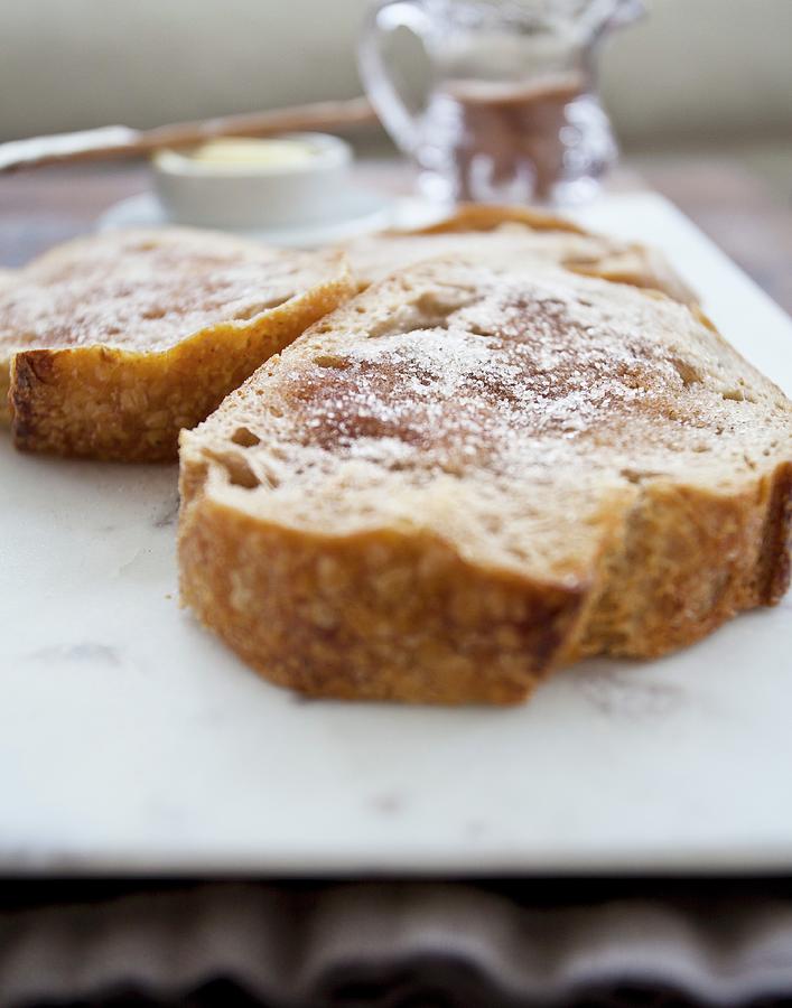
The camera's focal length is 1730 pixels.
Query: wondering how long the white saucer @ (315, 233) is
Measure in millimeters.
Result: 113 millimeters
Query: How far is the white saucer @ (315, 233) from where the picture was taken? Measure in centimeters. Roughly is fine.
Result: 54 centimeters
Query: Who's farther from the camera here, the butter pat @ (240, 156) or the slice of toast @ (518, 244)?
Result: the butter pat
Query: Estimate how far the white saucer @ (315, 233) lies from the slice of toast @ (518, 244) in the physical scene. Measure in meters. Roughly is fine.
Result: 0.09 meters
